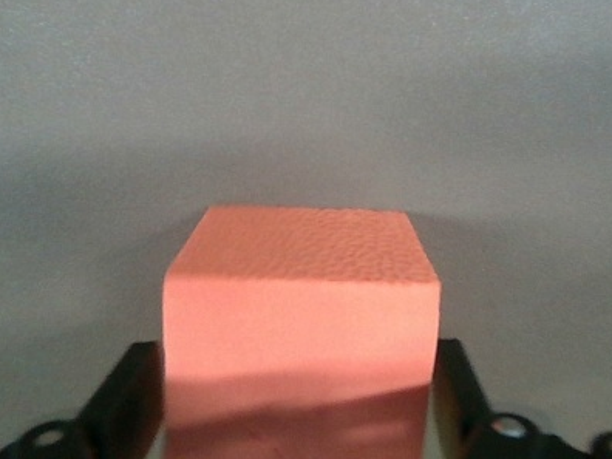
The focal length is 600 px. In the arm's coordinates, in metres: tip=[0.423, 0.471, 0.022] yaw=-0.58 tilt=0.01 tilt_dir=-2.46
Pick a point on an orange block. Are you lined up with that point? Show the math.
Orange block: pixel (299, 350)
Going straight down, the gripper lands at: (297, 359)
Error right in the picture ~ 0.002 m
Error up in the picture ~ 0.018 m
Picture right, in the arm's axes = (cos(yaw), sin(yaw)) = (cos(-0.58), sin(-0.58)) = (0.836, -0.548)
Picture up, in the arm's axes = (-sin(yaw), cos(yaw)) = (0.548, 0.836)
Move = error right * picture right + error up * picture up = 0.002 * (0.836, -0.548) + 0.018 * (0.548, 0.836) = (0.012, 0.014) m
Target = tip + move = (0.423, 0.471) + (0.012, 0.014) = (0.435, 0.485) m
Distance to move = sqrt(0.012**2 + 0.014**2) = 0.018 m
Lined up (within 0.02 m)? 0.018 < 0.02, so yes
